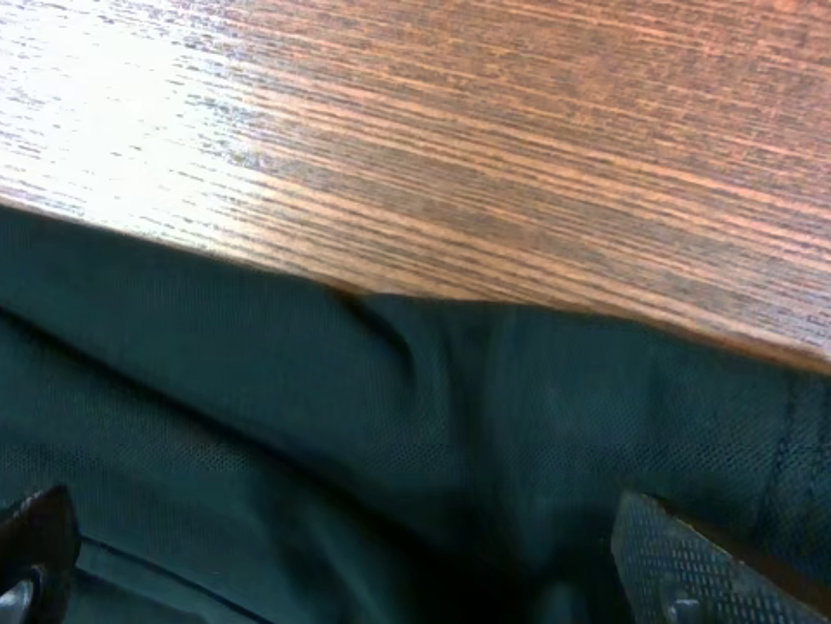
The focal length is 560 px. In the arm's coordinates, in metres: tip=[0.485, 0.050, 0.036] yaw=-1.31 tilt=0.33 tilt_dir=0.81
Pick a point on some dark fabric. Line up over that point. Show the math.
Dark fabric: pixel (338, 458)
Spot straight below the gripper: (389, 431)
Error right in the image ≈ -0.013 m
Error up in the image ≈ -0.009 m
Image right, in the arm's axes = (cos(yaw), sin(yaw)) = (cos(-1.31), sin(-1.31)) = (0.258, -0.966)
Image up, in the arm's axes = (-sin(yaw), cos(yaw)) = (0.966, 0.258)
Move = error right × image right + error up × image up = -0.013 × (0.258, -0.966) + (-0.009) × (0.966, 0.258) = (-0.012, 0.010) m
New position = tip + move = (0.485, 0.050) + (-0.012, 0.010) = (0.473, 0.060) m
Distance to move = √((-0.012)² + 0.010²) = 0.016 m
Lined up before the move (within 0.02 m)? 0.016 < 0.02, so yes
